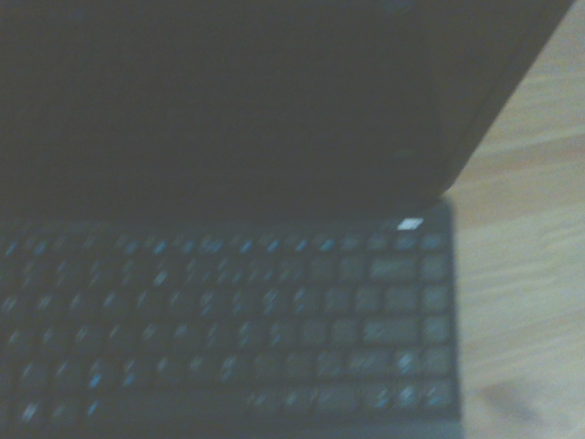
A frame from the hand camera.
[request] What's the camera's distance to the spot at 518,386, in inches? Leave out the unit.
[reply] 16.1
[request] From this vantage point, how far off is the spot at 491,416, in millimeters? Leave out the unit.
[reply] 402
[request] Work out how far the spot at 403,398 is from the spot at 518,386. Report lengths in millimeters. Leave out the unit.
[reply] 73
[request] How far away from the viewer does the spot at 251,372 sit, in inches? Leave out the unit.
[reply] 15.3
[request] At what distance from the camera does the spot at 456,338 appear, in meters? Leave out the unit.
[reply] 0.409
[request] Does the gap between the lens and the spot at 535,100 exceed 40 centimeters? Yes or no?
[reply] yes
